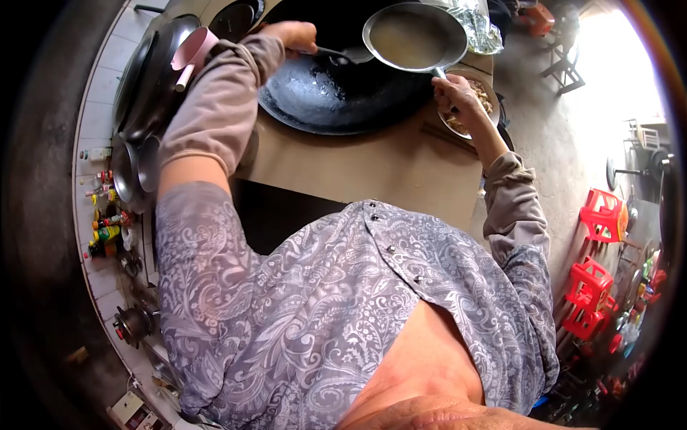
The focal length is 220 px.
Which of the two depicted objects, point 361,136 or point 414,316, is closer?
point 414,316

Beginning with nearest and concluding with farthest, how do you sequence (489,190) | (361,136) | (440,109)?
(489,190) → (440,109) → (361,136)

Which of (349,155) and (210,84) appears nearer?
(210,84)

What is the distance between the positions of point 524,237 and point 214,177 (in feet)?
1.345

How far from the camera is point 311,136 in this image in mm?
524

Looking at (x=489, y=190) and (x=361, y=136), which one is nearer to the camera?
(x=489, y=190)

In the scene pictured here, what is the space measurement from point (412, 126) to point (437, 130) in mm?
63

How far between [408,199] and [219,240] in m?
0.436

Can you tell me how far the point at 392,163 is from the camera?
0.496 metres

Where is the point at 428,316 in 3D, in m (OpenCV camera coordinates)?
(0.078, 0.093, 0.169)

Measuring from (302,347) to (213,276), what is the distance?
0.270 ft

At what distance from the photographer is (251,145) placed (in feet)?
1.631

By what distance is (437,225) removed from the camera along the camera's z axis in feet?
0.938

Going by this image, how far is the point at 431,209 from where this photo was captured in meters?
0.508

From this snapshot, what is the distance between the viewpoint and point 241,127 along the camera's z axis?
0.795 ft

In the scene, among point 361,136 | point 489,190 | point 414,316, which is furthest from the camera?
point 361,136

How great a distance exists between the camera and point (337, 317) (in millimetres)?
161

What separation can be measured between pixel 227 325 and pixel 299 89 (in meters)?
0.647

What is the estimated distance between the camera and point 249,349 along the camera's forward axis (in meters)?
0.115

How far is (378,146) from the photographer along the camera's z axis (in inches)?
19.63

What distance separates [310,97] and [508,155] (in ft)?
1.772

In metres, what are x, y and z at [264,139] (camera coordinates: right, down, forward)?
(-0.204, -0.193, 0.550)

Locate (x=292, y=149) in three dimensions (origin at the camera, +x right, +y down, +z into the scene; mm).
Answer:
(-120, -154, 532)
